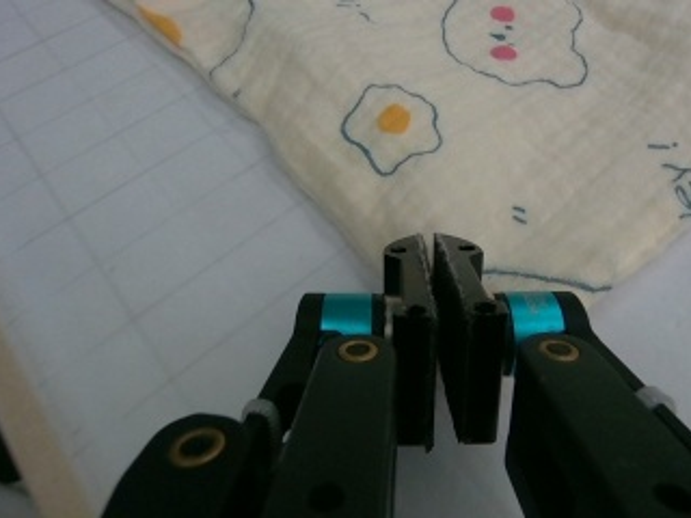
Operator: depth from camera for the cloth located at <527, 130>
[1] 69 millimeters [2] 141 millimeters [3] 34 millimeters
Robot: 2
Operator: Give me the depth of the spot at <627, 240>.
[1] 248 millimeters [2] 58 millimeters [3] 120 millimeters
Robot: 3
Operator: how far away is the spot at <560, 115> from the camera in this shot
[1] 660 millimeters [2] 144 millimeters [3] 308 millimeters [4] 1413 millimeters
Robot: 2
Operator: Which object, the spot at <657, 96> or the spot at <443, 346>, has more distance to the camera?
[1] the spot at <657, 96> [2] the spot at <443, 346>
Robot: 1
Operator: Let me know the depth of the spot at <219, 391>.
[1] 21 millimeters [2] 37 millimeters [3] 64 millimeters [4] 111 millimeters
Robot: 4
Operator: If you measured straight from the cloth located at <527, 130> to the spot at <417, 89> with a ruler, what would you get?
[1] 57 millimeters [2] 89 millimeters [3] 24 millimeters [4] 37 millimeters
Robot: 4
